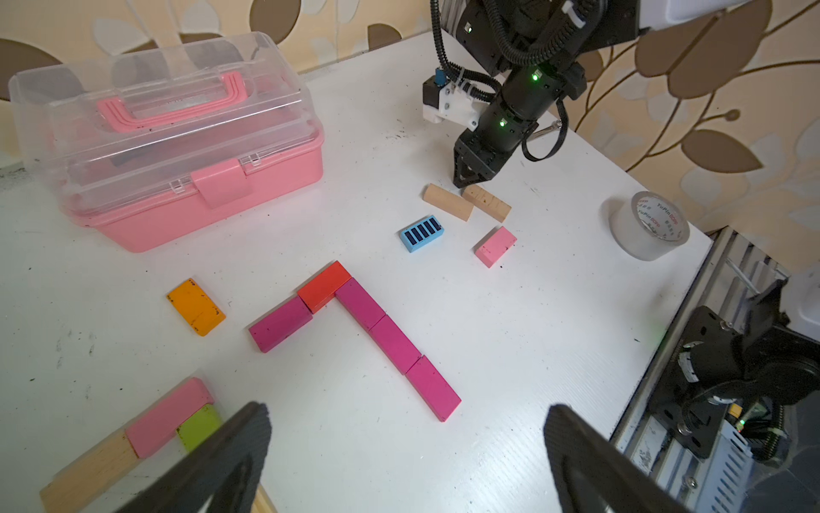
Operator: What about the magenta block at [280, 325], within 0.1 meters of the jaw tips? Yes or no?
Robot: No.
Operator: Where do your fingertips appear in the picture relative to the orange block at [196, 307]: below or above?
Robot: Below.
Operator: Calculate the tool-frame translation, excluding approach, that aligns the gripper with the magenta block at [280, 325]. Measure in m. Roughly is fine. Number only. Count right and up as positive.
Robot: -0.14, -0.11
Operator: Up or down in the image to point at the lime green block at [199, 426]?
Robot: down
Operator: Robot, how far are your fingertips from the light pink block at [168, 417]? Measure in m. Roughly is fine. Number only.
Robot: 0.29
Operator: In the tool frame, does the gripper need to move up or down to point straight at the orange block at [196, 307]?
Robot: down
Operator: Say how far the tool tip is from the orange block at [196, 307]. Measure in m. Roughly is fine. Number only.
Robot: 0.31
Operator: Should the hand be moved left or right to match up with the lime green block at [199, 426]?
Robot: left
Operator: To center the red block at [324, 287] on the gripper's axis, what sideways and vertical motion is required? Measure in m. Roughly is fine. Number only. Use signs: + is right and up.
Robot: -0.10, -0.09
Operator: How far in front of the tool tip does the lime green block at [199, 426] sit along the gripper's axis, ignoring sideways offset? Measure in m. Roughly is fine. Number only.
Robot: 0.10
